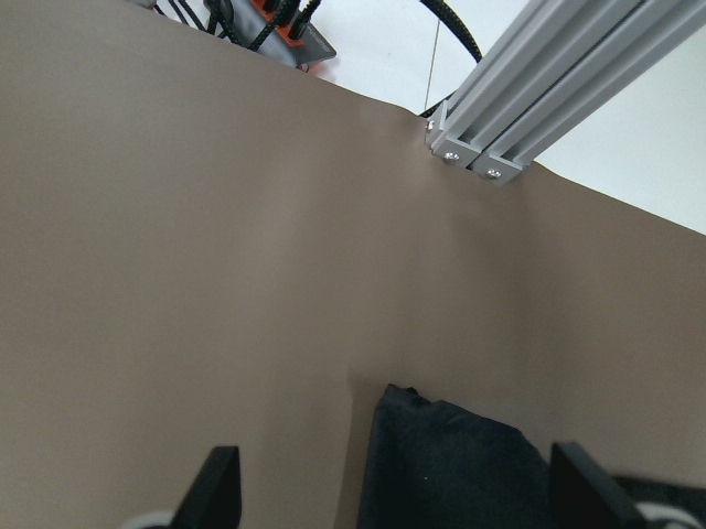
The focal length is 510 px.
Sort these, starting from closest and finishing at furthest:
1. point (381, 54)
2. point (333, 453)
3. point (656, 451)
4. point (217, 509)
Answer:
point (217, 509) → point (333, 453) → point (656, 451) → point (381, 54)

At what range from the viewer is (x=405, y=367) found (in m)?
0.286

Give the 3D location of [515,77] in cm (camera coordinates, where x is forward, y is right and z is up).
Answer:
(27.4, 8.7, 10.1)

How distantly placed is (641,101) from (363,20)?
0.334 m

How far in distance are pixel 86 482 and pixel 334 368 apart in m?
0.122

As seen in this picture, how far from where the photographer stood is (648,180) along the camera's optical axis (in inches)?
20.72

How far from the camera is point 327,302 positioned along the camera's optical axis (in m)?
0.284

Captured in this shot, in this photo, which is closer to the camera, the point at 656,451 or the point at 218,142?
the point at 218,142

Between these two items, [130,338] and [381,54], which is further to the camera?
[381,54]

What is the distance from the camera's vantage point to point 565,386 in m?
0.321

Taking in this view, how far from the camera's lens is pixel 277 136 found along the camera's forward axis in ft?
1.014

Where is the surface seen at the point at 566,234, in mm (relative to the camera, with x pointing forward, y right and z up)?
(372, 154, 24)

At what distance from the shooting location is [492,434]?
0.888 feet

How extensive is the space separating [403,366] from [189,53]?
0.223m

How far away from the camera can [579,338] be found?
1.116ft

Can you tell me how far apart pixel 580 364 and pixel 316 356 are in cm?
17.9

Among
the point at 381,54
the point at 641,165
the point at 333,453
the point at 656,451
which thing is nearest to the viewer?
the point at 333,453

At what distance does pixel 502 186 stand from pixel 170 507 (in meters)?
0.281

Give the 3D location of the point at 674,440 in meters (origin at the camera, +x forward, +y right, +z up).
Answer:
(0.336, 0.211, -0.114)

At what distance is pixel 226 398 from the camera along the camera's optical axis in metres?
0.245

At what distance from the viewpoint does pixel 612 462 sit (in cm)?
31.2

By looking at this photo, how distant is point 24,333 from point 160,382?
62mm

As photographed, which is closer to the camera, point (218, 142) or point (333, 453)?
point (333, 453)
